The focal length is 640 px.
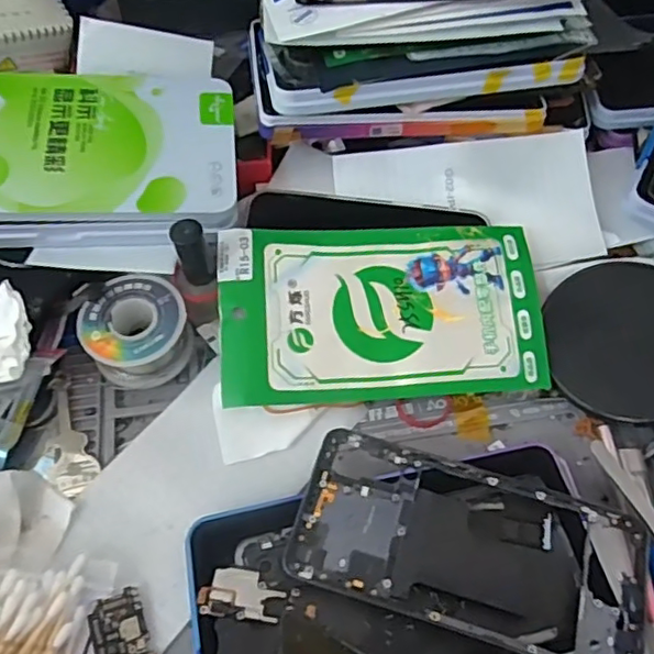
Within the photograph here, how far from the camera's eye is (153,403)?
36.1cm

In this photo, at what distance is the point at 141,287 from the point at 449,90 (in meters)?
0.21

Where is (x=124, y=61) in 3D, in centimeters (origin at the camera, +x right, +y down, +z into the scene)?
(-12.6, -16.6, 40.3)

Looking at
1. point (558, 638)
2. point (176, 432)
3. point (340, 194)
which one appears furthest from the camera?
point (340, 194)

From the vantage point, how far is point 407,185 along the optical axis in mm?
395

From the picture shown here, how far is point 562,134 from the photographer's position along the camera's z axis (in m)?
0.40

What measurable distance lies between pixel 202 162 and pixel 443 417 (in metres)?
0.20

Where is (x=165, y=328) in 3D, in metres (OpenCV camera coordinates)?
(-0.084, 0.000, 0.341)

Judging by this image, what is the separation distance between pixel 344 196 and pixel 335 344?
0.334ft

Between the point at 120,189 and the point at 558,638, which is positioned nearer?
the point at 558,638

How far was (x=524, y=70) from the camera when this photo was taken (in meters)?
0.37

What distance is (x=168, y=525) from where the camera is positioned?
0.32m

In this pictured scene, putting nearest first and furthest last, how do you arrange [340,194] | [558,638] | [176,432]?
1. [558,638]
2. [176,432]
3. [340,194]

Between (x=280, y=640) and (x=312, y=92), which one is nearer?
(x=280, y=640)

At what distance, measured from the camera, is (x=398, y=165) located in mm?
395

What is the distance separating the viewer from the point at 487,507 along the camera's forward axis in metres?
0.32

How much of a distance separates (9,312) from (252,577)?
0.576 ft

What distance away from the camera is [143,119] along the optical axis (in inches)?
14.65

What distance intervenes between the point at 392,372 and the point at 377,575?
0.348 feet

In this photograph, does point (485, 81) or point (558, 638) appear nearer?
point (558, 638)

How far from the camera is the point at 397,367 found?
0.35 metres

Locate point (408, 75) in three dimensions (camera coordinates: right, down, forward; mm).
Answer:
(47, -145, 365)

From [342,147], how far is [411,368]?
149 mm
